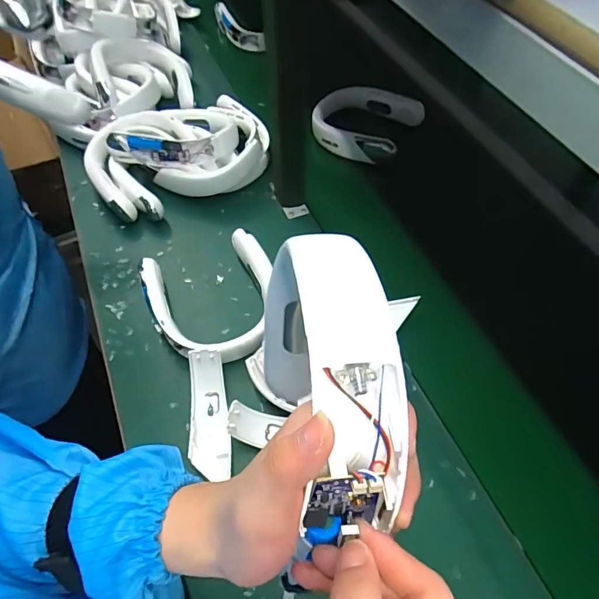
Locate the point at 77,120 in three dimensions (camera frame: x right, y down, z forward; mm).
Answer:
(-319, -258, 646)

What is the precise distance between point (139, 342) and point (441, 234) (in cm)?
61.7

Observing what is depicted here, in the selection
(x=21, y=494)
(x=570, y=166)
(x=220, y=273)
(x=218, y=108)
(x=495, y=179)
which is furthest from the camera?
(x=570, y=166)

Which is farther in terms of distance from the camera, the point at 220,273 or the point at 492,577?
the point at 220,273

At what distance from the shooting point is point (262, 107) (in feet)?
3.296

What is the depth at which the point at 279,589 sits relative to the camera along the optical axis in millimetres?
475

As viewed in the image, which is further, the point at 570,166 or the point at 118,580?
the point at 570,166

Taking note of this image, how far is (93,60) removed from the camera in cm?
91.7

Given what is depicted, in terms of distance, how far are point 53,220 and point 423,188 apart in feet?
2.756

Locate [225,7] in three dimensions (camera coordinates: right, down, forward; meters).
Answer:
(-0.191, -0.760, 1.175)

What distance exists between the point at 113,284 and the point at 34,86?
0.973 feet

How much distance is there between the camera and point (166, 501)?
221mm

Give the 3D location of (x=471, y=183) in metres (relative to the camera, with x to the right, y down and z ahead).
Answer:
(0.322, -0.216, 0.830)

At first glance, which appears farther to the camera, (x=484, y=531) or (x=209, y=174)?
(x=209, y=174)

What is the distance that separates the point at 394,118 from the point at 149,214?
562 mm

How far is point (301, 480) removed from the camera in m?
0.166

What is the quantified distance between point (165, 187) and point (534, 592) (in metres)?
0.798

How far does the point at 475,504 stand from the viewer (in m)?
0.526

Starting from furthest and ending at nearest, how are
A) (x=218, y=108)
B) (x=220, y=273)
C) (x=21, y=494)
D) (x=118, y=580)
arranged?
(x=218, y=108)
(x=220, y=273)
(x=21, y=494)
(x=118, y=580)

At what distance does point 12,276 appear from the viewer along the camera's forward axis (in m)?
0.643

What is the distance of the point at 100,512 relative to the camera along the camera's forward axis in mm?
215

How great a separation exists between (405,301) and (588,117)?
0.415 metres

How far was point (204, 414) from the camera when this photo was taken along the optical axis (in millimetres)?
586
